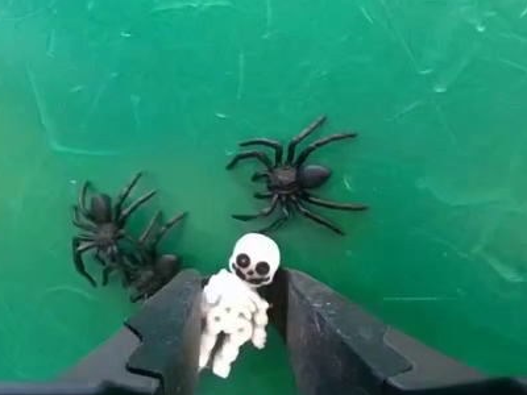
where's the black plastic spider at (x=102, y=237) from the tool tip, lateral vertical and depth
Answer in metres. -> left by 0.043; up by 0.007; forward by 0.022
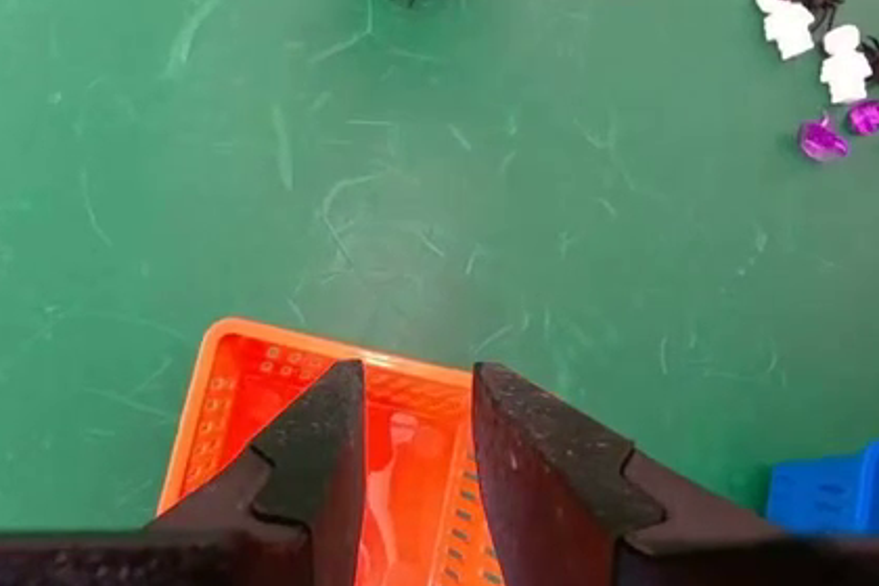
where's the purple trinket at (x=821, y=141) from the tool tip, lateral vertical and depth
Answer in metres. -> right by 0.198; up by 0.008; forward by 0.209
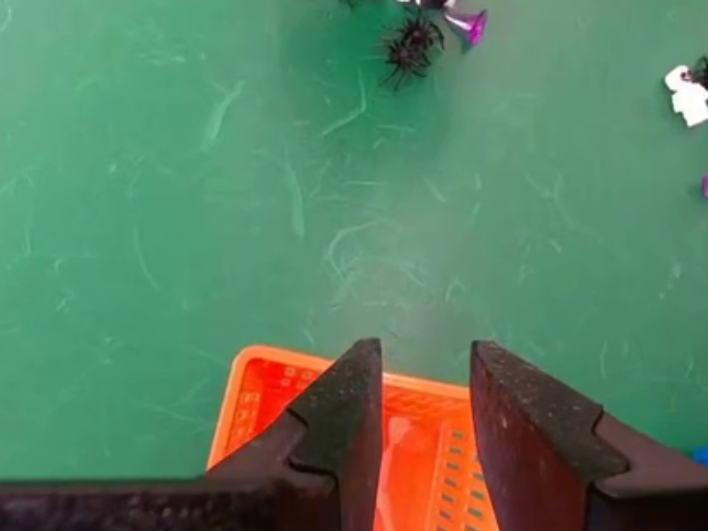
where's the orange tray at (x=435, y=530) from the tool tip, lateral vertical and depth
Answer in metres. -> right by 0.016; down by 0.143; forward by 0.100
